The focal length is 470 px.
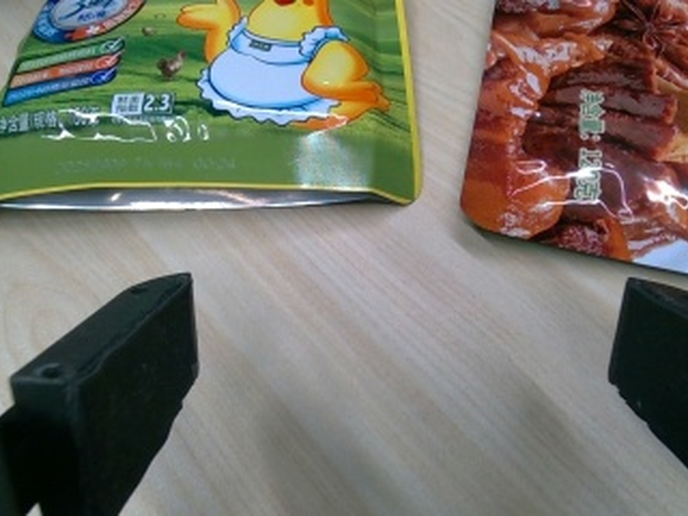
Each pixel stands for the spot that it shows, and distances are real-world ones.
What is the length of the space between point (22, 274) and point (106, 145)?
0.152 ft

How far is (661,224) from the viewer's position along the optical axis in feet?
0.43

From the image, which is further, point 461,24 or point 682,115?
point 461,24

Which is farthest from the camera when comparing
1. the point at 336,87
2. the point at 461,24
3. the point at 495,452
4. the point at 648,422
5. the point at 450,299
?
the point at 461,24

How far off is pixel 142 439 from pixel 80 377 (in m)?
0.02

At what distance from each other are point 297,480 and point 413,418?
3.1cm

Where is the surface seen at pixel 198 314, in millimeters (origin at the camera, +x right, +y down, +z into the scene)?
(-40, 16, 131)

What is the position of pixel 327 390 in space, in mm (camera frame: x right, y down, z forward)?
(-4, 33, 119)

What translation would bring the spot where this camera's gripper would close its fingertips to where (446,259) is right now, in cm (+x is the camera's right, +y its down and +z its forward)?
(1.8, -0.6, 2.4)

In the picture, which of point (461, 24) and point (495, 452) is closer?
point (495, 452)

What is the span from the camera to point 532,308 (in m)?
0.13

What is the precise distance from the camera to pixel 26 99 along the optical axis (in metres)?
0.15

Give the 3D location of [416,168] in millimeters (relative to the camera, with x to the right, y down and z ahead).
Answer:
(23, -29, 151)

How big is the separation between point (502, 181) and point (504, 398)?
2.56 inches

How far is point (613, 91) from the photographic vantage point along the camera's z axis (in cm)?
15.4

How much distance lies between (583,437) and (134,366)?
0.10 m

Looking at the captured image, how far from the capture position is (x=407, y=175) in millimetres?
148

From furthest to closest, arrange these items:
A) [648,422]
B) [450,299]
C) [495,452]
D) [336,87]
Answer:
[336,87] > [450,299] > [495,452] > [648,422]

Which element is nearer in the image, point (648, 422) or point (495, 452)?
point (648, 422)

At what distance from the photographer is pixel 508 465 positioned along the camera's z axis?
0.11 metres

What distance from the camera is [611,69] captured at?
0.524 ft

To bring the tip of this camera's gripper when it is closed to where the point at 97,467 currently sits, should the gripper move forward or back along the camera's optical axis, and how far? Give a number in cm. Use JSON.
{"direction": "back", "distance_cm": 5.4}

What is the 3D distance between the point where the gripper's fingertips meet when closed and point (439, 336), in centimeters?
2.3

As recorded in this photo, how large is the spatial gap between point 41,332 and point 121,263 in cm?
2.8

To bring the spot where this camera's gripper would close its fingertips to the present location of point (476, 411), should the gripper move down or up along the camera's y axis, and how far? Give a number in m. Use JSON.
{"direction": "down", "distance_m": 0.031}

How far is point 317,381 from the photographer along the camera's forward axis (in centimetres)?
12.0

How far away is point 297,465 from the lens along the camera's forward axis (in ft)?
0.36
